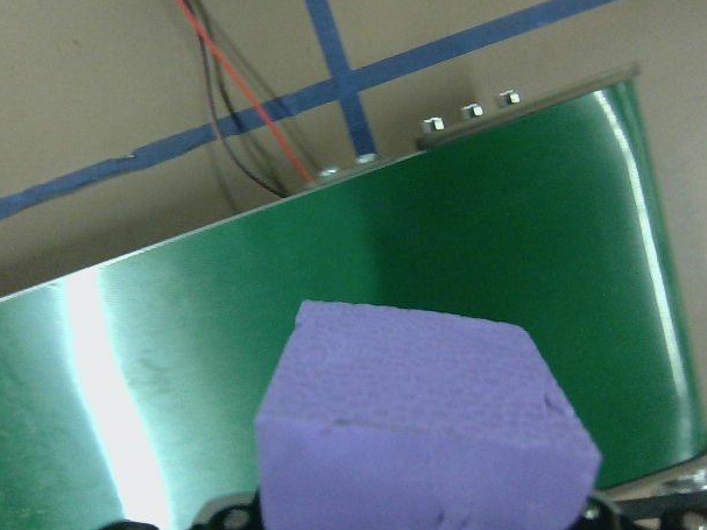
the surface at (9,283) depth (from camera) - 27cm
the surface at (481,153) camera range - 19cm
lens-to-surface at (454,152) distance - 19cm
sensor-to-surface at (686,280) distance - 27cm
